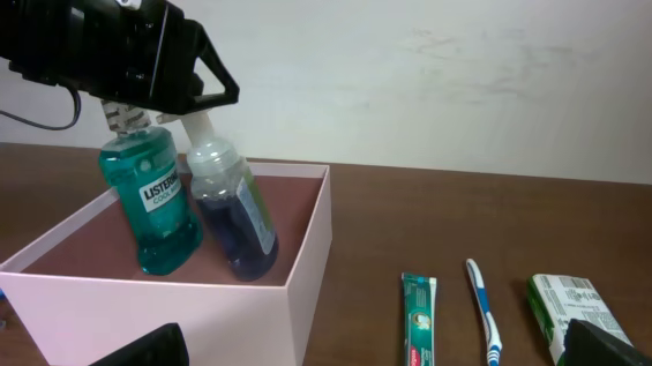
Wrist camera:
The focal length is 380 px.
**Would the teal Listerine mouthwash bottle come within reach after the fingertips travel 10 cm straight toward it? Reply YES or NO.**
NO

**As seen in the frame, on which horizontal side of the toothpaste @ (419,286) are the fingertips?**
Left

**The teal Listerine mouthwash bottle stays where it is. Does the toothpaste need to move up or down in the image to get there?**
Up

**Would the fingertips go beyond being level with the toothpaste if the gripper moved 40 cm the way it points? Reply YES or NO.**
YES

